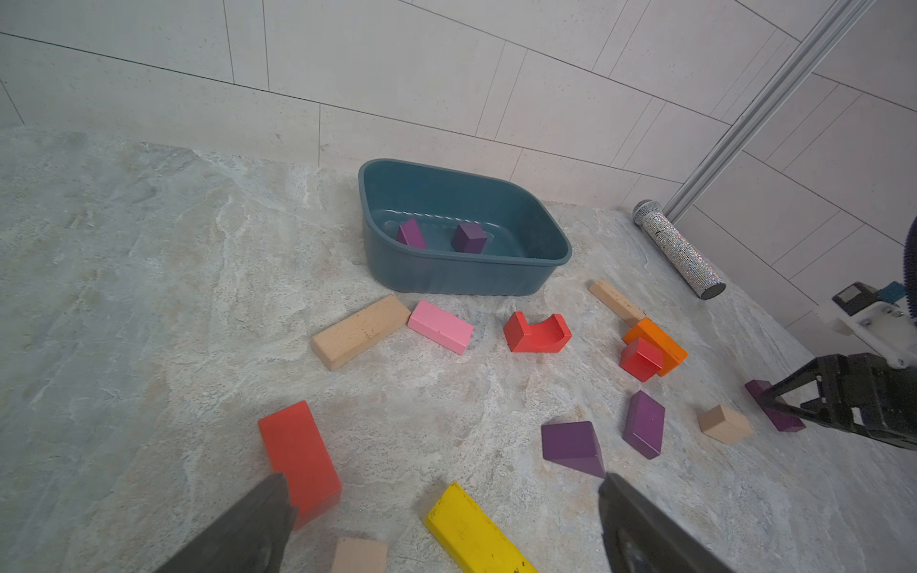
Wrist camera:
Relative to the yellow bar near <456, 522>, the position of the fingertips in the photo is higher.
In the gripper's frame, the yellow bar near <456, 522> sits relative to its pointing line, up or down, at 133 mm down.
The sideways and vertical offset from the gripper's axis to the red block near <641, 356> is 215 mm right and 136 mm down.
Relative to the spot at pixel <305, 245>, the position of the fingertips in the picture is lower.
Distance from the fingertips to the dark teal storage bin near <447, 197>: 397 mm.
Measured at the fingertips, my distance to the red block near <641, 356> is 342 mm.
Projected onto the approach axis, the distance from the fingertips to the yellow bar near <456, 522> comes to 62 mm.
